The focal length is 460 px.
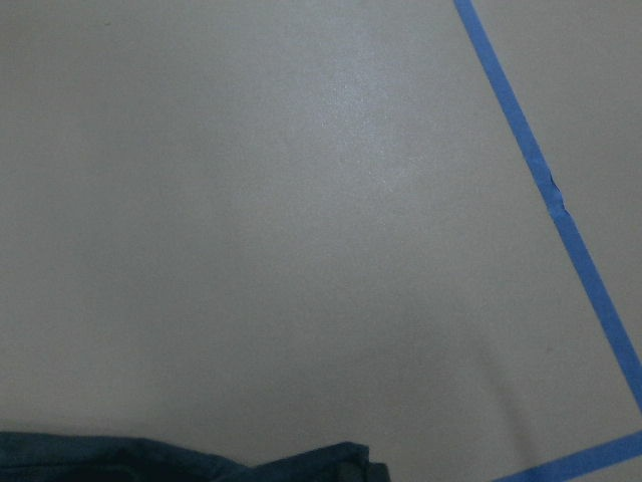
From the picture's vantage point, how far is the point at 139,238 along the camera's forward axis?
0.262 m

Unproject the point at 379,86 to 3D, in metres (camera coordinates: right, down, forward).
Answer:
(0.034, -0.091, 0.275)

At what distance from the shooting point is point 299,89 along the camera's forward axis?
0.914 feet

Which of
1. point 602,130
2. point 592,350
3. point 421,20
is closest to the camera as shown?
point 592,350

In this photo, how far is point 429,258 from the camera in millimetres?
248

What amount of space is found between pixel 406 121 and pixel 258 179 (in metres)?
0.092

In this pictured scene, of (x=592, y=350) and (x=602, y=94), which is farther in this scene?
(x=602, y=94)

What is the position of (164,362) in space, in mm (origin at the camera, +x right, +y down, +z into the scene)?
(-83, 64, 244)

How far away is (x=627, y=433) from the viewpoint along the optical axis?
221mm

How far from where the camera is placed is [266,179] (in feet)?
0.872

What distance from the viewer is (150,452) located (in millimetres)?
230

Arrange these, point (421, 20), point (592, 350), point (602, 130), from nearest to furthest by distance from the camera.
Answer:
point (592, 350) < point (602, 130) < point (421, 20)

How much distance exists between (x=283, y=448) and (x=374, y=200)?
0.451ft

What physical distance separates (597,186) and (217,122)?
8.56 inches

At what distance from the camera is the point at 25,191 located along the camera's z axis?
0.895 ft

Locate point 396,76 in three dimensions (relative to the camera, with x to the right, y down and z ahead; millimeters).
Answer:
(44, -97, 276)

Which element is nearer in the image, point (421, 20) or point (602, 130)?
point (602, 130)

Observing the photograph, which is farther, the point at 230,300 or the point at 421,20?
the point at 421,20

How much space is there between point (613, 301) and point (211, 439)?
216mm

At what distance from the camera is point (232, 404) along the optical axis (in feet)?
0.778

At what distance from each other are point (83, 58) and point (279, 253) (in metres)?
0.181

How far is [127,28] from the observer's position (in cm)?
29.7

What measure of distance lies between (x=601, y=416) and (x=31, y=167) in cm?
33.9
